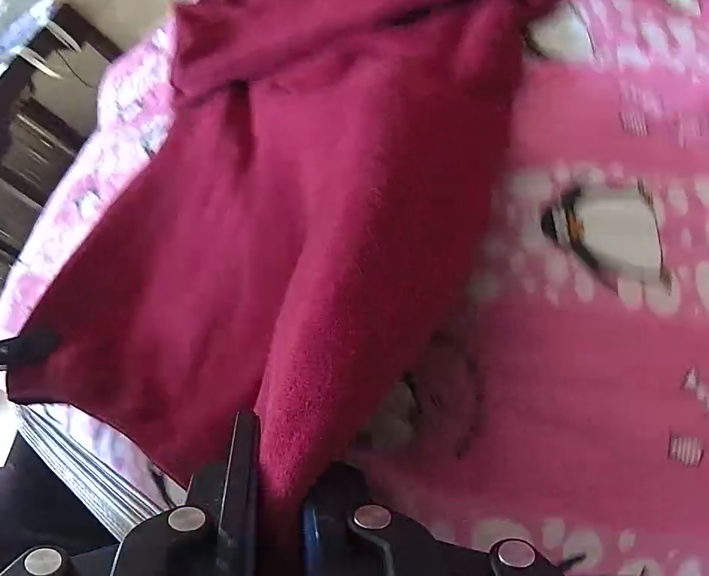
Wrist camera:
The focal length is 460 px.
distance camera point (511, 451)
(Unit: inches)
5.7 inches
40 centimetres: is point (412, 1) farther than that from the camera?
no
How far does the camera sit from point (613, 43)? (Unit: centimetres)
20.0 centimetres
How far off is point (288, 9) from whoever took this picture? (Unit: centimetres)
34.7 centimetres
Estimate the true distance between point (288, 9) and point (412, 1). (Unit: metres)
0.143 metres
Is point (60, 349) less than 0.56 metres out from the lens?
yes
